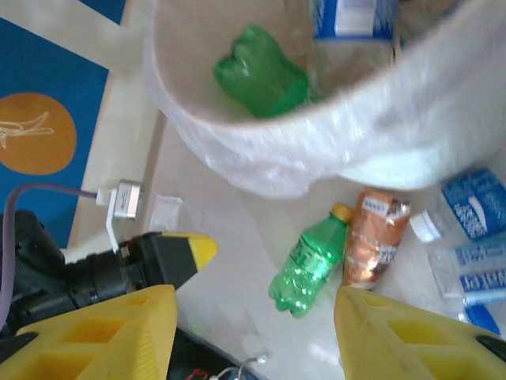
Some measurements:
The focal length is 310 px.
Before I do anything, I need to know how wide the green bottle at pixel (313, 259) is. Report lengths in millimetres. 55
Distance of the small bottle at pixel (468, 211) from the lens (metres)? 0.289
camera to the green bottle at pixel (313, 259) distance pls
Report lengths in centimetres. 38.2
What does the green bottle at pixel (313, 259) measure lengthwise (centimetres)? 15.8
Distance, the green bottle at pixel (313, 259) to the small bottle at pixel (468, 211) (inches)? 6.7
